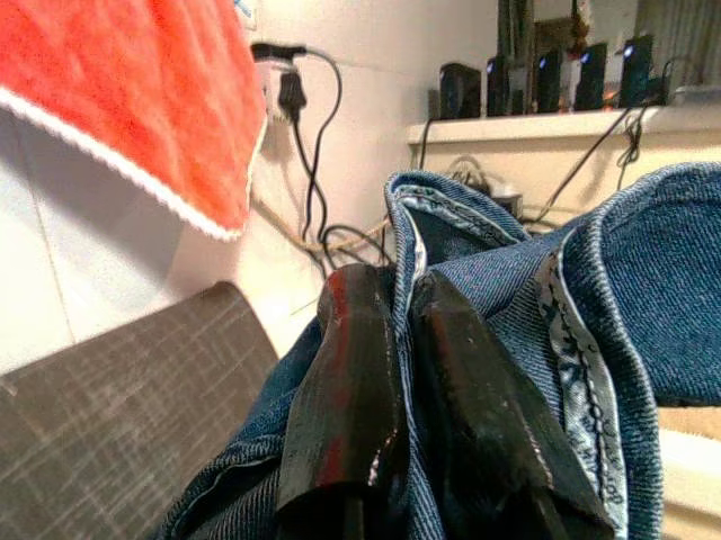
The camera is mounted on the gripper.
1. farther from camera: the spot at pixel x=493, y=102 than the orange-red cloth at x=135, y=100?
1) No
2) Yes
2
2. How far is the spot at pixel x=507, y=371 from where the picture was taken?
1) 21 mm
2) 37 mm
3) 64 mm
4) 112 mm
3
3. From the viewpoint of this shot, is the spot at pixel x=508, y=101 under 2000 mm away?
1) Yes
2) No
1
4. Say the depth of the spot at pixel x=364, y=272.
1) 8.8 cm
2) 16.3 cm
1
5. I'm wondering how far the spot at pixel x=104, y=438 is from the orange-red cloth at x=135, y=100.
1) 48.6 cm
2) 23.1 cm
2
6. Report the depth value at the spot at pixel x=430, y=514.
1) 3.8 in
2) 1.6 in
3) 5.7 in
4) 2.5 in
4
